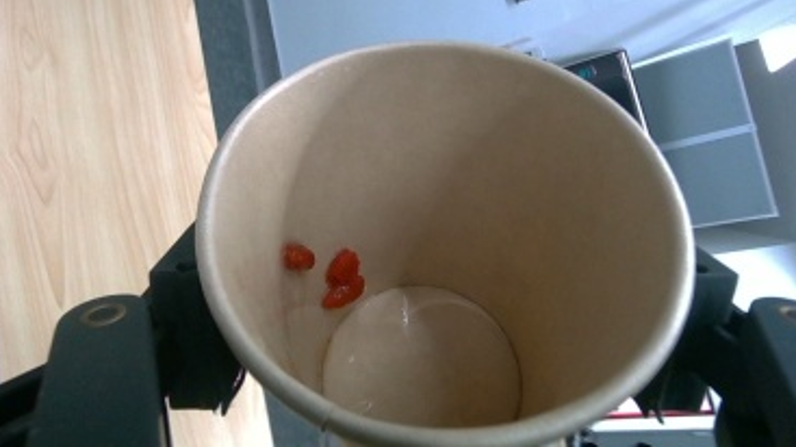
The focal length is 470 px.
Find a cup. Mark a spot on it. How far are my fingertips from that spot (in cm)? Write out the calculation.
Where the fingertips would meet: at (411, 214), depth ≈ 11.2 cm
Cup: at (447, 241), depth ≈ 13.8 cm
Forward = object depth - fingertip depth = 13.8 - 11.2 = 2.6 cm
Right of the fingertips ≈ 1.3 cm
Down from the fingertips ≈ 1.0 cm
Straight-line distance = √(forward² + right² + down²) = √(2.6² + 1.3² + 1.0²) = 3.1 cm
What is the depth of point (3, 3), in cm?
33.0
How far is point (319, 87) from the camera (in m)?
0.09
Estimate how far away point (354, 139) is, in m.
0.10
